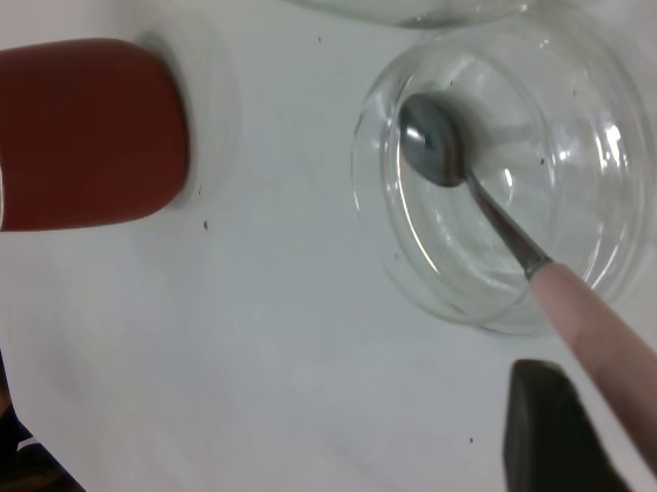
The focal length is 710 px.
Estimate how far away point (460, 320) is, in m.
0.229
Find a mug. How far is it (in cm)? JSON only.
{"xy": [84, 133], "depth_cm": 32.3}
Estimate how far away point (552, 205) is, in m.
0.192
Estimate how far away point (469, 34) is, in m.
0.204
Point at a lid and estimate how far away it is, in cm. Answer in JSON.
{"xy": [624, 139], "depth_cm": 17.2}
